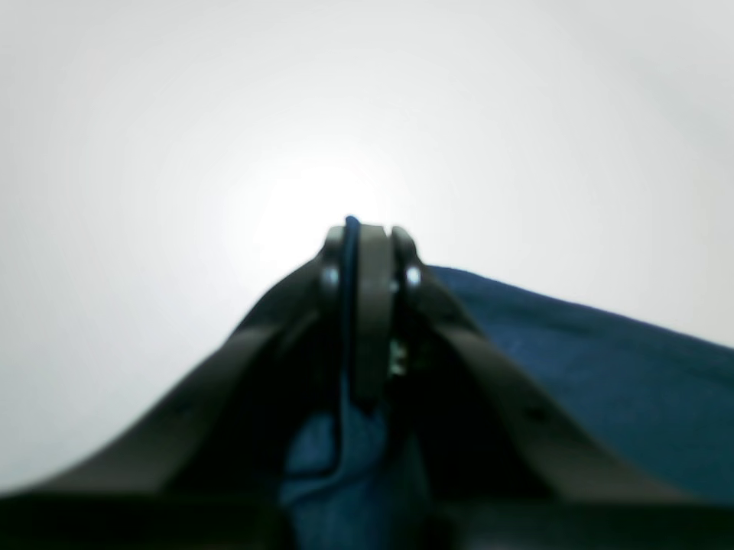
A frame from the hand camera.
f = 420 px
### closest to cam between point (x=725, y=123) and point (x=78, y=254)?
point (x=78, y=254)

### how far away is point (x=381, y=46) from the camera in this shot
17.5 cm

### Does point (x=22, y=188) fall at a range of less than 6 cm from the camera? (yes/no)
no

